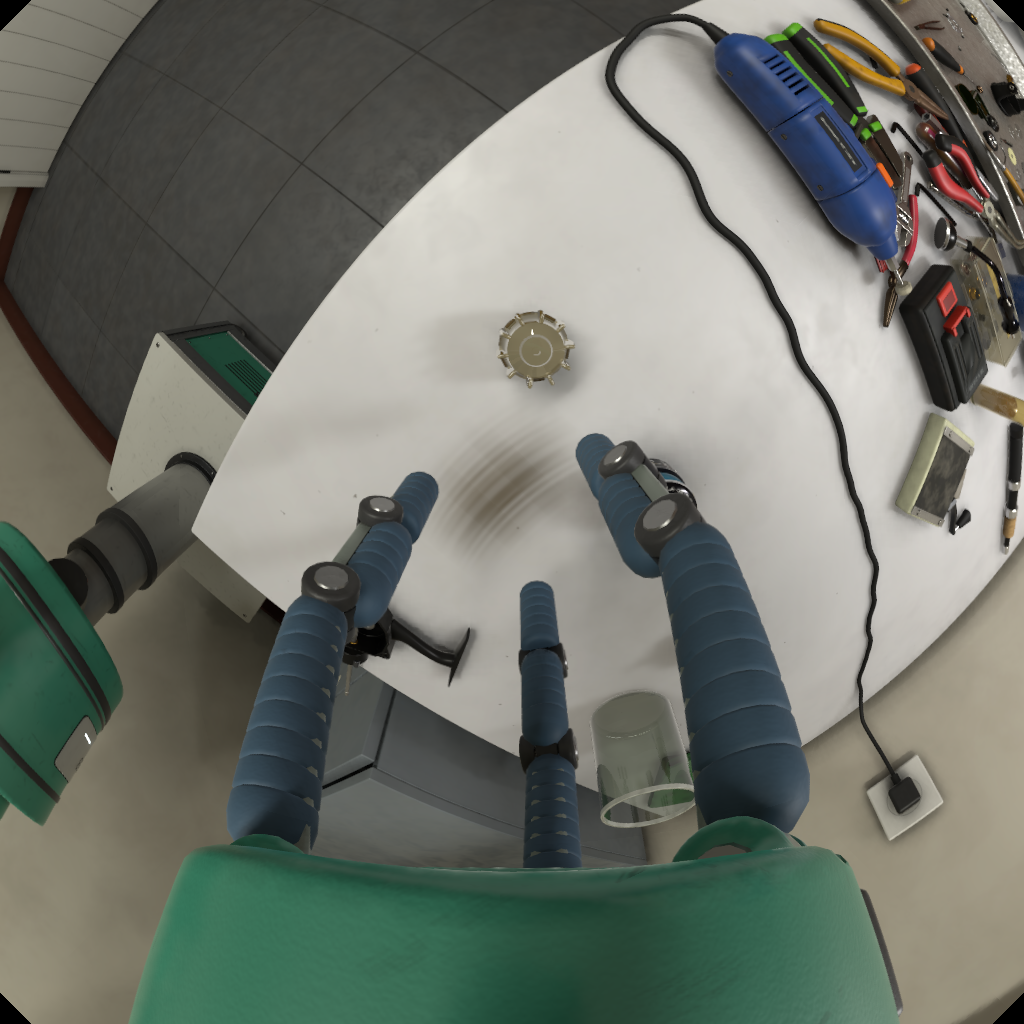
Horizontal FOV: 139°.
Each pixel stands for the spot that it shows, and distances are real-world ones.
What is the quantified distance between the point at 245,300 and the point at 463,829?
3.912 ft

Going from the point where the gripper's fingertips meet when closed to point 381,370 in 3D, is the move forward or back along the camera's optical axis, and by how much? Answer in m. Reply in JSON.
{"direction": "forward", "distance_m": 0.071}

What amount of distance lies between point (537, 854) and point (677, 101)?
35.5cm

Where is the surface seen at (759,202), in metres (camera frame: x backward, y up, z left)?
(-0.181, 0.192, -0.153)

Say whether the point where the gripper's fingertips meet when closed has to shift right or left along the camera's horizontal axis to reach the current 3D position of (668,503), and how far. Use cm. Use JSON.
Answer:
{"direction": "right", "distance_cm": 3.1}

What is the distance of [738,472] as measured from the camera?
264 millimetres

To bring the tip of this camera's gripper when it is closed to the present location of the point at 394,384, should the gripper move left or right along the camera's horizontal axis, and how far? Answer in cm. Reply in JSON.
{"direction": "left", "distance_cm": 7.3}

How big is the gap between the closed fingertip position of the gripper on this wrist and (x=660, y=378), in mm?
143

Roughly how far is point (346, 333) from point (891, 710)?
0.755m

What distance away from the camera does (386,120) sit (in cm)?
65.4

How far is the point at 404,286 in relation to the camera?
8.48 inches

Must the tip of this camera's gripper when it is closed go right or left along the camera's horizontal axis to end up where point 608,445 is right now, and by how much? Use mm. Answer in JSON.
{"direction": "right", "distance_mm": 32}

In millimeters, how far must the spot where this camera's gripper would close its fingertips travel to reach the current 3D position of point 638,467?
63

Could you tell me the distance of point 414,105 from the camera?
0.638 m

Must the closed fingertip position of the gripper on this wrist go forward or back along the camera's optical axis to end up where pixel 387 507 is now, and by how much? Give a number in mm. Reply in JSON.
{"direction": "back", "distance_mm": 35}

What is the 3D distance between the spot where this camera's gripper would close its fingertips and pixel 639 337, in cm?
14.5

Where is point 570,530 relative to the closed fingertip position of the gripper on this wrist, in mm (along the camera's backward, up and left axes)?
(-119, -6, -38)

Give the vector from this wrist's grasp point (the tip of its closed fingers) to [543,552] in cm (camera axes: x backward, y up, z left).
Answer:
(-12.7, -2.2, -2.0)

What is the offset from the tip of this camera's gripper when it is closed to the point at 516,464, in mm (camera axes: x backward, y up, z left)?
(-97, 36, -1)

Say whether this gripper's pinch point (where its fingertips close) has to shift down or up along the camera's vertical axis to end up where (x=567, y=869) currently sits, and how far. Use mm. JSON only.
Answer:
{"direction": "down", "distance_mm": 33}
